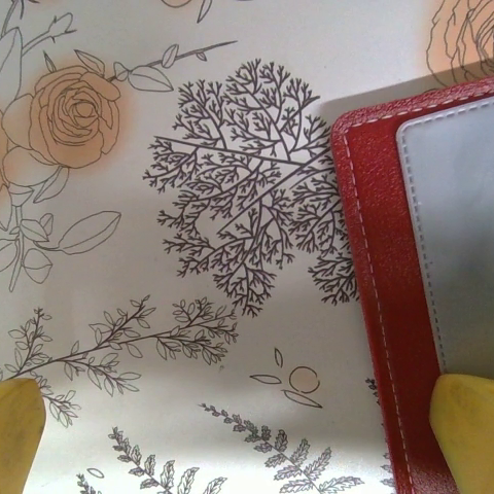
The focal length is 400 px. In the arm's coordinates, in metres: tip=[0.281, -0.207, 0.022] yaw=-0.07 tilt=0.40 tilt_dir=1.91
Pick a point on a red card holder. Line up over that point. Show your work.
Red card holder: pixel (369, 174)
Where the gripper would land: (247, 376)
Error right in the image ≈ 0.029 m
Error up in the image ≈ 0.050 m
Image right, in the arm's axes = (cos(yaw), sin(yaw)) = (cos(-0.07), sin(-0.07)) = (0.998, -0.070)
Image up, in the arm's axes = (-sin(yaw), cos(yaw)) = (0.070, 0.998)
Move = error right × image right + error up × image up = 0.029 × (0.998, -0.070) + 0.050 × (0.070, 0.998) = (0.032, 0.048) m
New position = tip + move = (0.281, -0.207) + (0.032, 0.048) = (0.313, -0.159) m
Length of the move = √(0.032² + 0.048²) = 0.058 m
Lined up before moving (within 0.02 m)? 0.058 ≥ 0.02, so no
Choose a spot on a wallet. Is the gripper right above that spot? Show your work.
Wallet: pixel (448, 172)
Where the gripper would land: (247, 376)
Error right in the image ≈ 0.045 m
Error up in the image ≈ 0.050 m
Image right, in the arm's axes = (cos(yaw), sin(yaw)) = (cos(-0.07), sin(-0.07)) = (0.998, -0.070)
Image up, in the arm's axes = (-sin(yaw), cos(yaw)) = (0.070, 0.998)
Move = error right × image right + error up × image up = 0.045 × (0.998, -0.070) + 0.050 × (0.070, 0.998) = (0.048, 0.047) m
New position = tip + move = (0.281, -0.207) + (0.048, 0.047) = (0.329, -0.160) m
Length of the move = √(0.048² + 0.047²) = 0.067 m
Lined up (within 0.02 m)? 0.067 ≥ 0.02, so no
